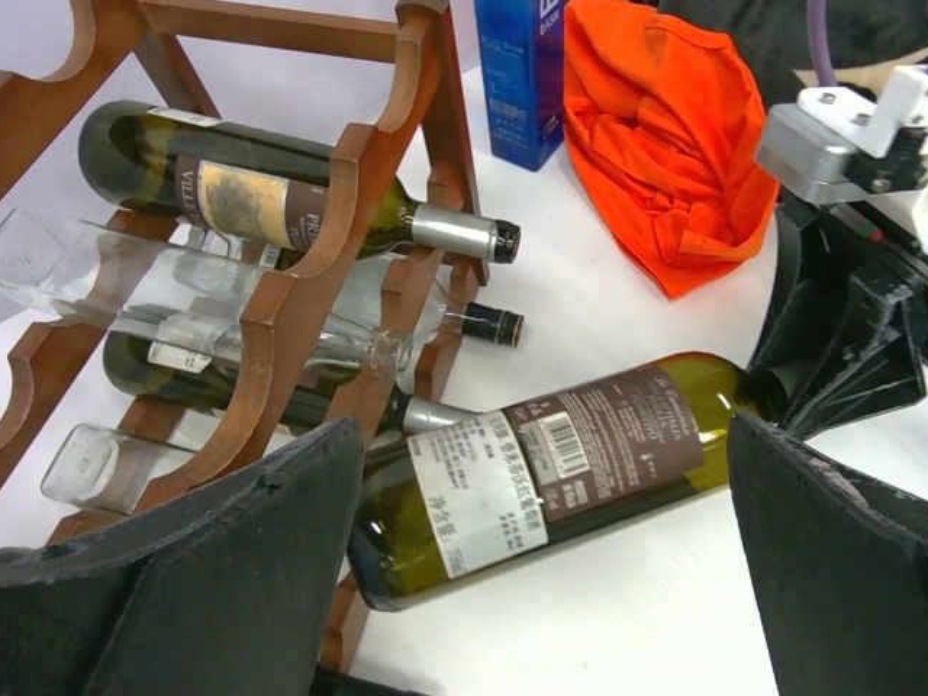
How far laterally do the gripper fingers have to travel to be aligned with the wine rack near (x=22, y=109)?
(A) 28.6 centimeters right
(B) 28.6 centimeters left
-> (B) 28.6 centimeters left
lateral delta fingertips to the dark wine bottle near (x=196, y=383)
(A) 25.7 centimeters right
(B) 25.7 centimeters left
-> (B) 25.7 centimeters left
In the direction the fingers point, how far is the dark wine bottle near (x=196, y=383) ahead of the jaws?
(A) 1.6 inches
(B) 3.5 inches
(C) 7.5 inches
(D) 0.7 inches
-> (C) 7.5 inches
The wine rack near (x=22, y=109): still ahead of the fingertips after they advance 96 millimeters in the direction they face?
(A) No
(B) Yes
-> (B) Yes
